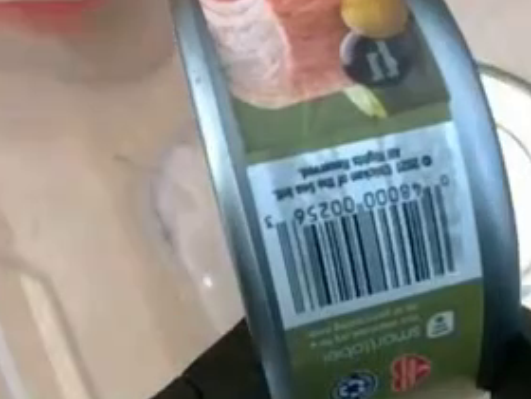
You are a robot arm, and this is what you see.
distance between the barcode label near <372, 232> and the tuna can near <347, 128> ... 13 mm
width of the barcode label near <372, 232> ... 25 mm
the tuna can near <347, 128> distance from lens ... 72 mm
